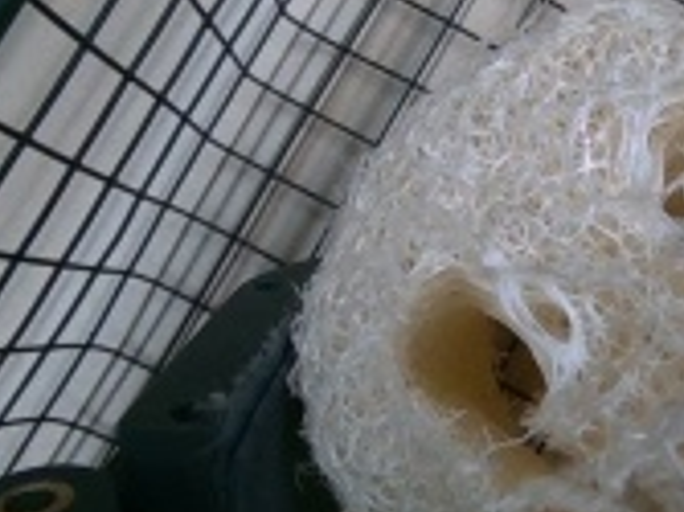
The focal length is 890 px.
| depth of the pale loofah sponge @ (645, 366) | 6 centimetres. |
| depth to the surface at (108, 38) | 17 centimetres. |
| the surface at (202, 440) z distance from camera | 7 centimetres. |
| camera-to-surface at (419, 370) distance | 7 centimetres. |
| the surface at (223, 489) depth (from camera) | 7 centimetres. |
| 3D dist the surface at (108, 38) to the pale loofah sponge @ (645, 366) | 13 centimetres. |
